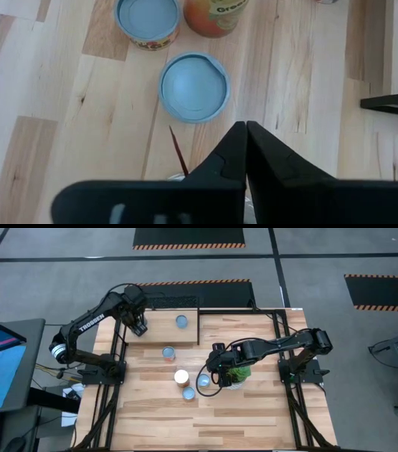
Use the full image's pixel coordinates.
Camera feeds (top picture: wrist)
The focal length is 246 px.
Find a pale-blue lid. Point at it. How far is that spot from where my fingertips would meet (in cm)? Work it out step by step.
Where the fingertips would meet: pixel (246, 133), depth ≈ 10.9 cm
Pale-blue lid: pixel (193, 87), depth ≈ 22.7 cm
Ahead = object depth − fingertip depth = 22.7 − 10.9 = 11.8 cm
Right of the fingertips ≈ -3.7 cm
Down from the fingertips ≈ -2.2 cm
Distance = √(ahead² + right² + down²) = √(11.8² + (-3.7)² + (-2.2)²) = 12.6 cm
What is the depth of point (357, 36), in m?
0.32
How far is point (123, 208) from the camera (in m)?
0.04
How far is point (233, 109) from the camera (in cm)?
28.2
